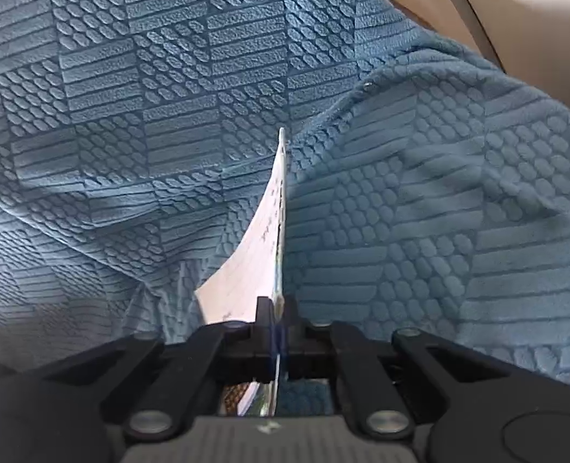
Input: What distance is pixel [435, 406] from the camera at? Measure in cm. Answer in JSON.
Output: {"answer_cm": 6.5}
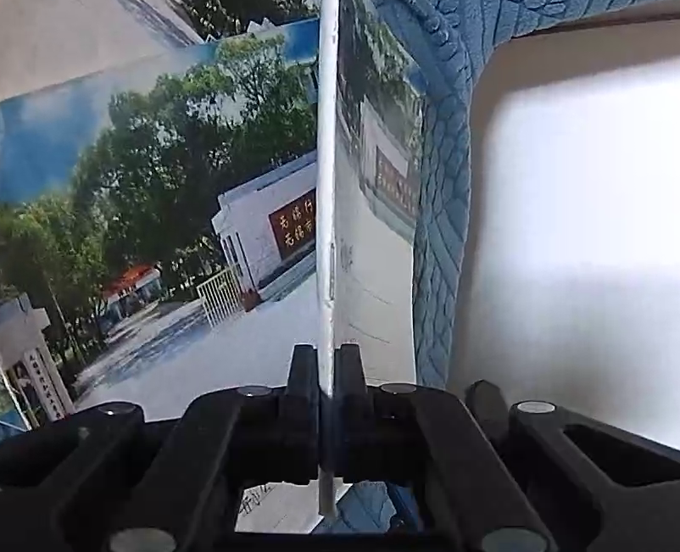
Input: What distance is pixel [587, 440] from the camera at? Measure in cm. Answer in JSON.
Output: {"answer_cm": 8.8}
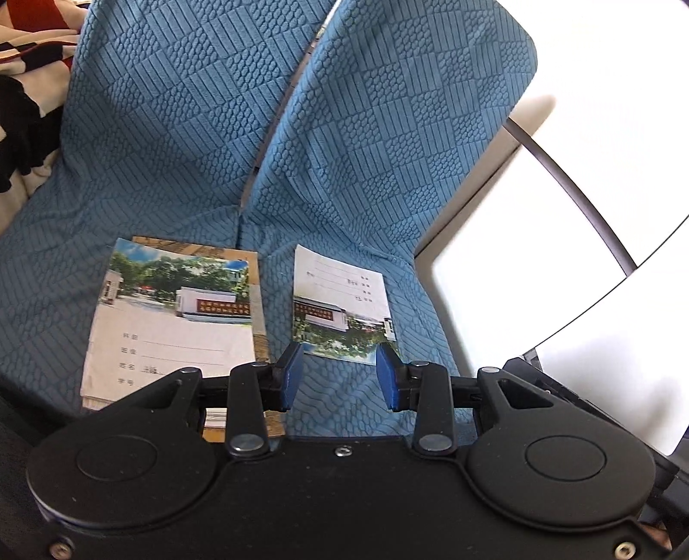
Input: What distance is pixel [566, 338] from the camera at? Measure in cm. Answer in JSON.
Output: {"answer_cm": 42.6}
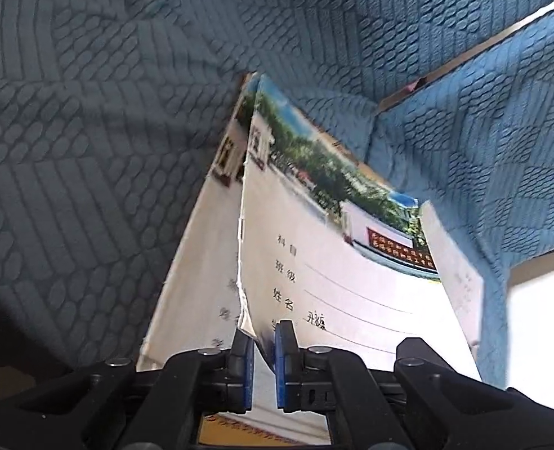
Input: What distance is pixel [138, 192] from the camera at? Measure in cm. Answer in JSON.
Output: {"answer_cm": 23.5}
